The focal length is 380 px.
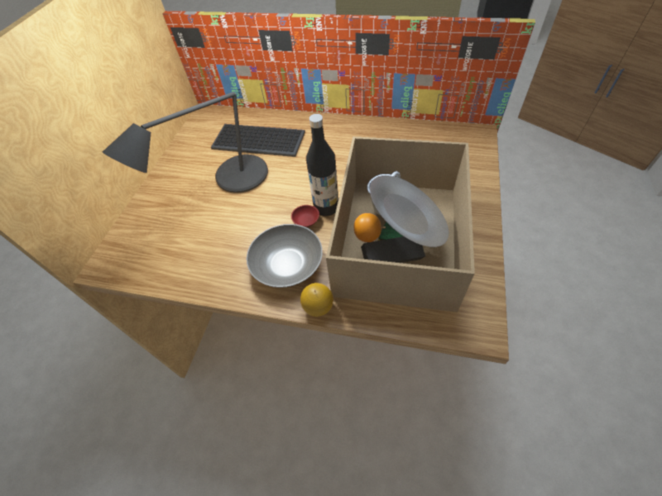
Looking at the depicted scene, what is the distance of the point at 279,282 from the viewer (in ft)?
3.137

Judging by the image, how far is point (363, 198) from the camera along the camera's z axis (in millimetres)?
1114

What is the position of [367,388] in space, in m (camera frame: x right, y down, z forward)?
(0.153, 0.581, 1.572)

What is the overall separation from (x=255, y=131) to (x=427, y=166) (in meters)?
0.617

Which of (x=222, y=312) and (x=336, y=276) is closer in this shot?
(x=336, y=276)

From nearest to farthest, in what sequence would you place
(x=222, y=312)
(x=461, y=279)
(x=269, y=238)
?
(x=461, y=279), (x=222, y=312), (x=269, y=238)

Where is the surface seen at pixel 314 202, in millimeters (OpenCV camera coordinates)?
(-48, -129, 1064)

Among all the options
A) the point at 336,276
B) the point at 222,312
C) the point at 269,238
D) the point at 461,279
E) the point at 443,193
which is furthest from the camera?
the point at 443,193

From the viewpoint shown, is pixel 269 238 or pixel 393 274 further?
pixel 269 238

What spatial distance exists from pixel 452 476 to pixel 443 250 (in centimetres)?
91.5

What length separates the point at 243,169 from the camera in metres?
1.205

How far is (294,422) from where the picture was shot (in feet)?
4.969

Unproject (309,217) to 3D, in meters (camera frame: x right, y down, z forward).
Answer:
(-0.063, -0.086, 1.084)

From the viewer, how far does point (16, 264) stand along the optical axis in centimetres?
209.1

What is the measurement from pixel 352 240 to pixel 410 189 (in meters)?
0.203

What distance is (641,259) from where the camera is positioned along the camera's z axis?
183.6cm

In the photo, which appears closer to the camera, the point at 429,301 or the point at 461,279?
the point at 461,279

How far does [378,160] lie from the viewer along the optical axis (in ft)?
3.504

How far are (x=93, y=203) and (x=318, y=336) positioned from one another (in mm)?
1040

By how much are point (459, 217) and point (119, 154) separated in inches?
31.72

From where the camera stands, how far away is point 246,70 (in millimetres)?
1310

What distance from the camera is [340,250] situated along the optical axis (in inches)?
37.99

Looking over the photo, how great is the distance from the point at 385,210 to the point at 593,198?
5.849 ft
